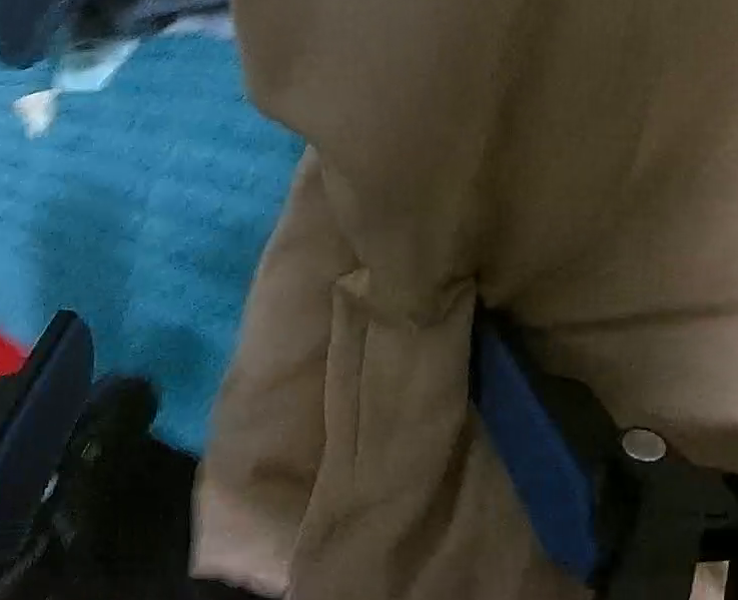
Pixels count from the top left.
How far is the spot at (159, 231) from me, looking through this camera? A rough figure will do.
The spot at (159, 231) has a depth from the camera of 29 cm.
How much greater is the camera distance to the spot at (68, 284) than to the spot at (223, 183)? A rough figure will do.
Seen from the camera, the spot at (68, 284) lies further off than the spot at (223, 183) by about 6 cm.
The spot at (128, 264) — depth? A rough figure will do.
From the lens, the spot at (128, 264) is about 30 cm away.
